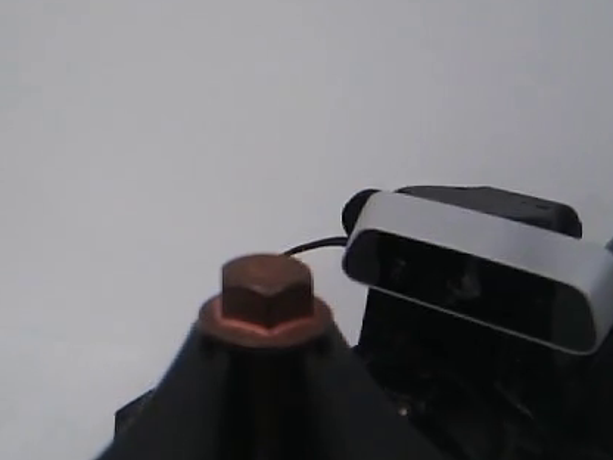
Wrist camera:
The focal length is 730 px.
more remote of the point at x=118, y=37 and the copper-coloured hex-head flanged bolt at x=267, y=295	The point at x=118, y=37.
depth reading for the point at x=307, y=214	68.1 centimeters.
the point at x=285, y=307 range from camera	10.7 centimeters.
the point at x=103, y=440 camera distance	60.3 centimeters.
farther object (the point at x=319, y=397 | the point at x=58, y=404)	The point at x=58, y=404.
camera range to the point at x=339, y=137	65.7 centimeters.
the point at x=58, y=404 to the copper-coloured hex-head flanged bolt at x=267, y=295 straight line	60.2 centimeters.
